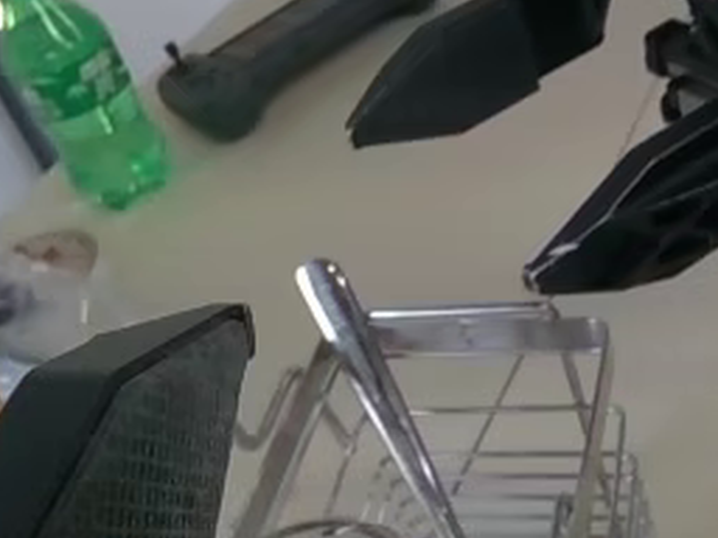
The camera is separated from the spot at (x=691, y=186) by 0.196 meters.
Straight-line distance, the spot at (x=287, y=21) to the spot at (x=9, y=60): 0.192 meters.
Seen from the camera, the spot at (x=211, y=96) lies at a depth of 0.719 meters.
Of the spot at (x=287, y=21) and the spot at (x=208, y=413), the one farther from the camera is the spot at (x=287, y=21).
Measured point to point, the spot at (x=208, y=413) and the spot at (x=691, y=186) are 0.127 meters apart.
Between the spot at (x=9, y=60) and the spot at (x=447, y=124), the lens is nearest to the spot at (x=447, y=124).
